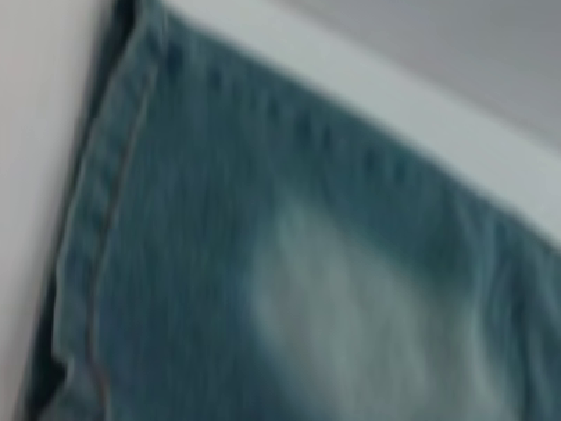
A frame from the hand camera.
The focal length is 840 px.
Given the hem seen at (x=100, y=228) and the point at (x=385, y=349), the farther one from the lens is the point at (x=385, y=349).
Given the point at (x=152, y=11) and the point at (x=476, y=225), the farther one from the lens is the point at (x=476, y=225).
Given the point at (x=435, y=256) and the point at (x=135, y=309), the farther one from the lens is the point at (x=435, y=256).
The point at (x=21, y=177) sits 263 mm from the camera.
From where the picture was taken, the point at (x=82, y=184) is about 276 mm away.
